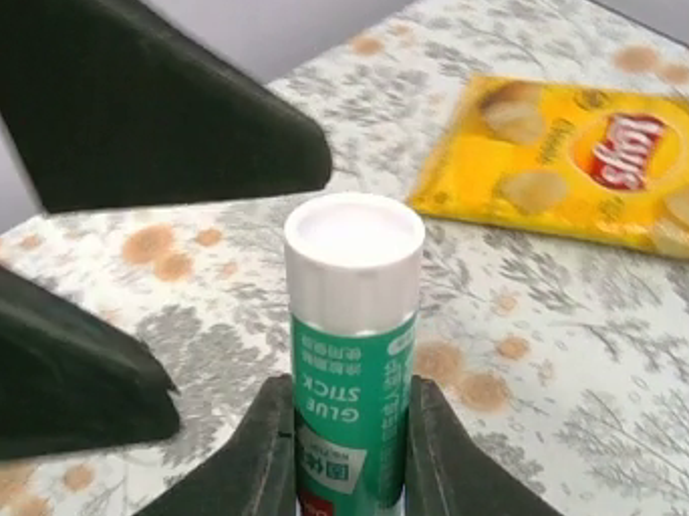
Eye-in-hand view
**Question:** What is the distance between the camera and pixel (617, 192)?
(a) 160.0 cm
(b) 79.6 cm
(c) 112.8 cm
(d) 56.1 cm
**Answer:** (d)

**Question:** how far between pixel (93, 160) and pixel (389, 434)
(a) 3.6 cm
(b) 5.9 cm
(c) 9.8 cm
**Answer:** (c)

**Question:** How far would I have to move to get from pixel (643, 361) to pixel (458, 81) in a straight line?
(a) 9.6 cm
(b) 63.4 cm
(c) 33.8 cm
(d) 18.0 cm
**Answer:** (c)

**Question:** Quick sanity check: pixel (389, 434) more than 6.4 cm out from the camera?
(a) Yes
(b) No
**Answer:** (a)

**Question:** Which has the lower depth value, pixel (418, 392) or pixel (87, 208)?
(a) pixel (418, 392)
(b) pixel (87, 208)
**Answer:** (a)

**Question:** What is the distance between the camera and pixel (458, 81)?
(a) 154.5 cm
(b) 72.9 cm
(c) 327.4 cm
**Answer:** (b)

**Question:** Distance from camera: which is greater, pixel (643, 361) or pixel (93, 160)?
(a) pixel (93, 160)
(b) pixel (643, 361)
**Answer:** (b)

**Question:** Find the real distance, not the image one, between pixel (617, 192) and pixel (87, 208).
(a) 21.8 cm
(b) 95.0 cm
(c) 45.5 cm
(d) 10.5 cm
**Answer:** (c)

